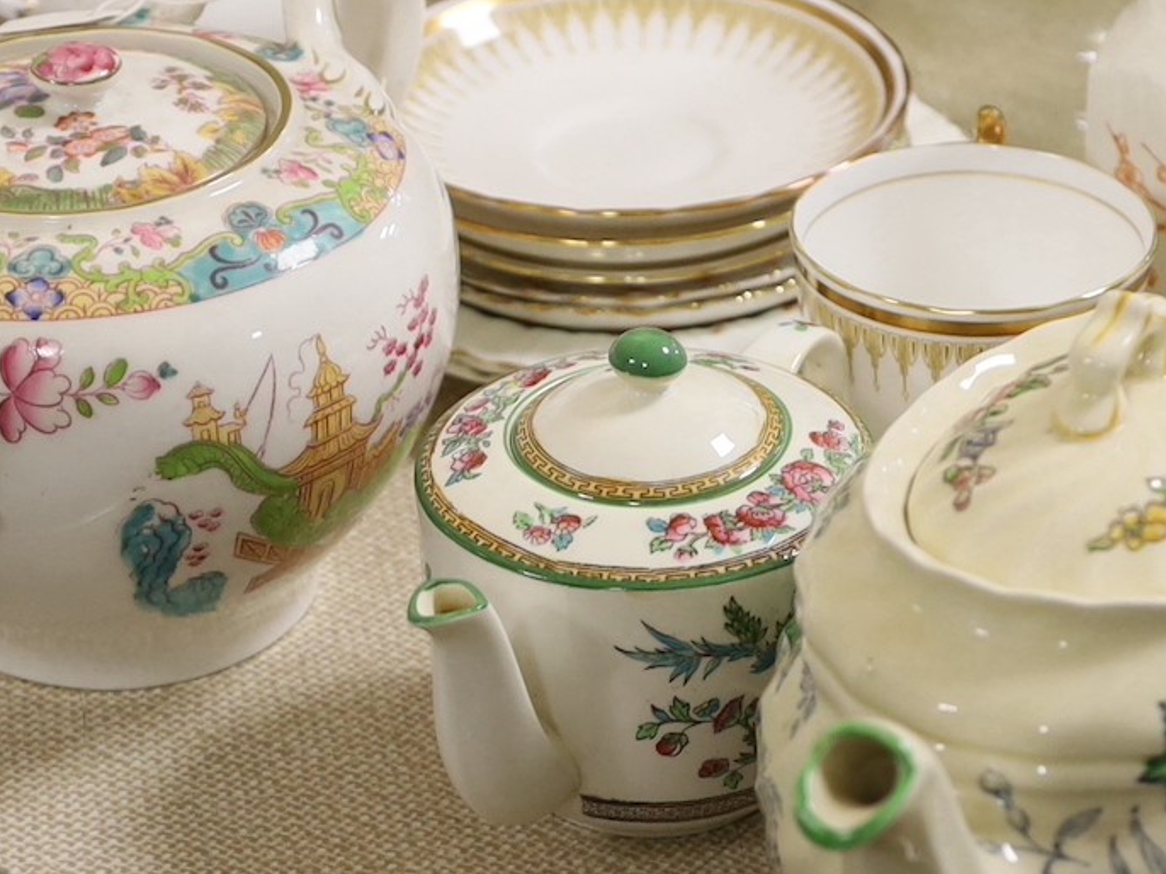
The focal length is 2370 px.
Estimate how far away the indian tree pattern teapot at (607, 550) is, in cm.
65.1
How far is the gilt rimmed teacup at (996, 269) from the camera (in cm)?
83.8
